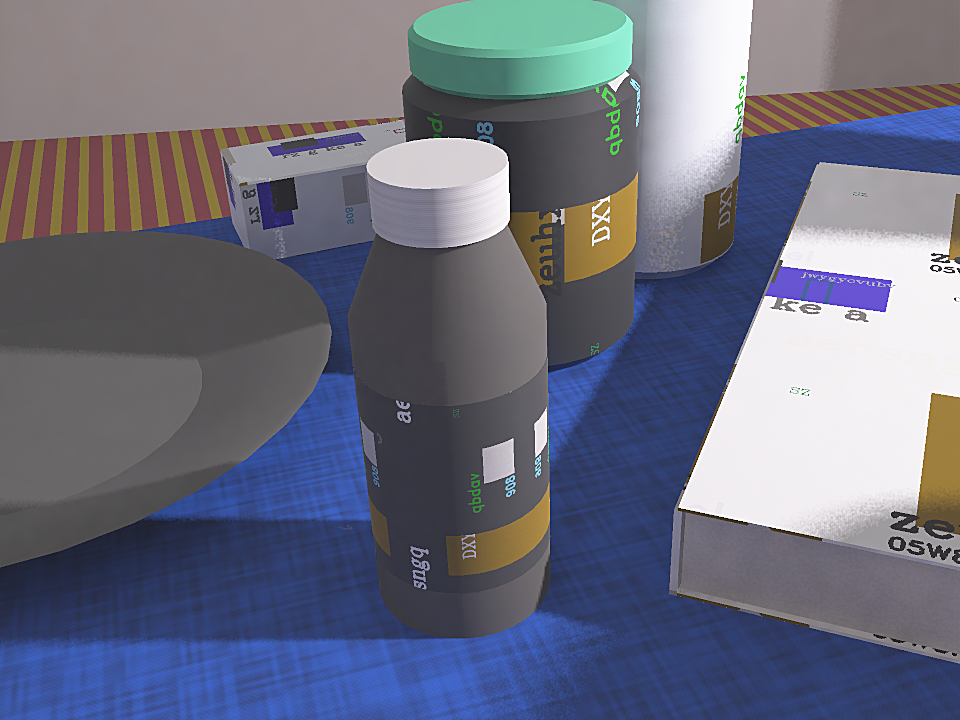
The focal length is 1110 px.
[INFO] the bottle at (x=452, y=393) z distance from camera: 24 cm
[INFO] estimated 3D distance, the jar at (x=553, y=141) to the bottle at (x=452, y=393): 12 cm
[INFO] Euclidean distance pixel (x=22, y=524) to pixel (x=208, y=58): 265 cm
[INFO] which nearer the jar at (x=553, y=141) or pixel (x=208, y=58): the jar at (x=553, y=141)
